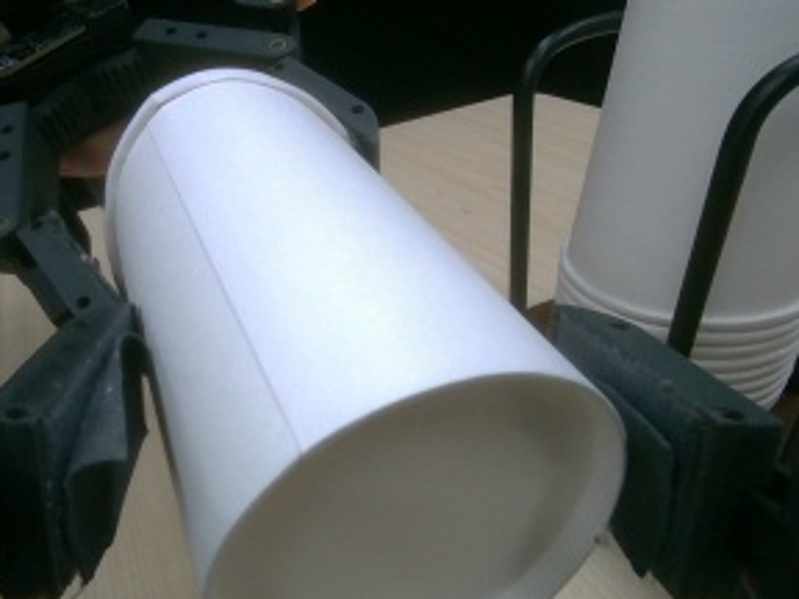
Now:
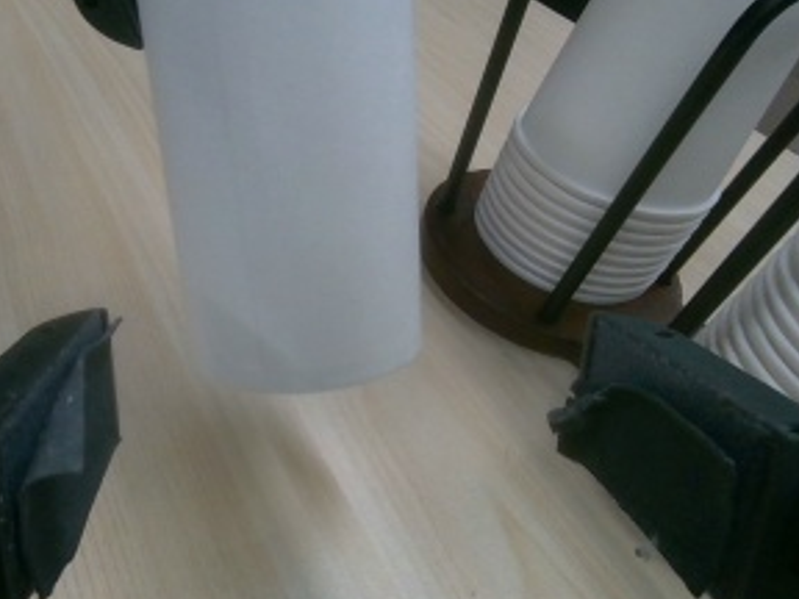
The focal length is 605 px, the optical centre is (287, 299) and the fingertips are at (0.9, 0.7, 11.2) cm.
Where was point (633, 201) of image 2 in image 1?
[697, 313]
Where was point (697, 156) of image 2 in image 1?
[759, 255]
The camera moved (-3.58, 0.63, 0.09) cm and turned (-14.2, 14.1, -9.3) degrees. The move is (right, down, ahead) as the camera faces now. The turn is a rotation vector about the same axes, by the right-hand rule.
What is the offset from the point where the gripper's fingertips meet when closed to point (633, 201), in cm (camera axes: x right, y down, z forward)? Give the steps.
In image 1: (697, 313)
Lens distortion: small
Corrected for the turn = (697, 313) rotated by (14.2, -14.1, 9.3) degrees = (516, 217)
Shift in x = 516 - 633 = -117 px
Pixels from centre = 516 - 287 = 229 px
Depth = (focal length * move right - pixels from centre * move ahead) / shift = (605 * (-3.58) - 229 * 0.09) / (-117) = (-2165.9 - 20.61) / (-117) = -2186.51 / (-117) = 18.7 cm
Right of the camera = (x - centre x) * depth / focal length = (633 - 287) * 18.7 / 605 = 10.7 cm
Down from the camera = (y - centre y) * depth / focal length = (201 - 299) * 18.7 / 605 = -3.0 cm
From the fingertips = (right, down, depth) - fingertips = (10.7, -3.0, 18.7) - (0.9, 0.7, 11.2) = (9.8, -3.7, 7.5) cm
Would the fingertips close on that exact spot? no
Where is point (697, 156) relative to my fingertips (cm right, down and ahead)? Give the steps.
In image 1: (759, 255)
Lens distortion: small
Corrected for the turn = (759, 255) rotated by (14.2, -14.1, 9.3) degrees = (577, 175)
Shift in x = 577 - 697 = -120 px
Pixels from centre = 577 - 287 = 290 px
Depth = (focal length * move right - pixels from centre * move ahead) / shift = (605 * (-3.58) - 290 * 0.09) / (-120) = (-2165.9 - 26.1) / (-120) = -2192 / (-120) = 18.3 cm
Right of the camera = (x - centre x) * depth / focal length = (697 - 287) * 18.3 / 605 = 12.4 cm
Down from the camera = (y - centre y) * depth / focal length = (156 - 299) * 18.3 / 605 = -4.3 cm
From the fingertips = (right, down, depth) - fingertips = (12.4, -4.3, 18.3) - (0.9, 0.7, 11.2) = (11.5, -5.0, 7.1) cm
Would the fingertips close on that exact spot? no
